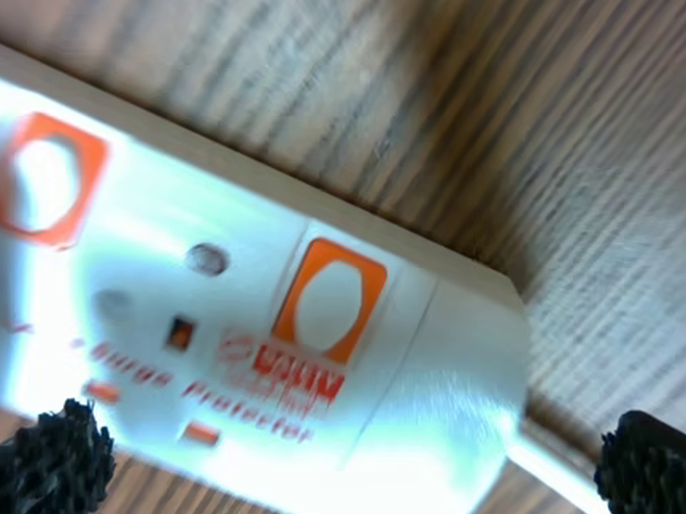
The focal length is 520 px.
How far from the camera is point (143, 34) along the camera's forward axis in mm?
102

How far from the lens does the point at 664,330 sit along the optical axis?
0.117 m

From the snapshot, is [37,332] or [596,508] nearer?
[37,332]

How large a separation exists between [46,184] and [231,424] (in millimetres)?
57

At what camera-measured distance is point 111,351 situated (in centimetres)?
10.2

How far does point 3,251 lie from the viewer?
0.094m

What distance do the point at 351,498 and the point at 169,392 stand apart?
0.044 metres

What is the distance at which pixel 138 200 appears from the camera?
9.2 centimetres

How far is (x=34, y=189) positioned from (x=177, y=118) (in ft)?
0.100

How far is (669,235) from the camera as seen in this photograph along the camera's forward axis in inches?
4.25

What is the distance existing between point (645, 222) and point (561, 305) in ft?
0.083

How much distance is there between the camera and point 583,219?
0.108m

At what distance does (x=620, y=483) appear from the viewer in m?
0.091

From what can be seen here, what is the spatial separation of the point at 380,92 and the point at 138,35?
4.9 cm

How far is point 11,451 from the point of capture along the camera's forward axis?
7.3cm

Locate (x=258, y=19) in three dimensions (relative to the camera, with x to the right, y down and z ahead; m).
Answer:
(-0.016, -0.046, 0.098)

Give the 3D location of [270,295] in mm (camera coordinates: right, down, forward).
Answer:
(-13, 7, 95)

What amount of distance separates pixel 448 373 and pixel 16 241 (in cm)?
8.2

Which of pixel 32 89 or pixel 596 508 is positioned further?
pixel 596 508

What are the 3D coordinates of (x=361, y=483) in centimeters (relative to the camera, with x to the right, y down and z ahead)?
(0.4, 4.7, 10.8)

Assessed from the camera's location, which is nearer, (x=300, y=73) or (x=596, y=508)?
(x=300, y=73)
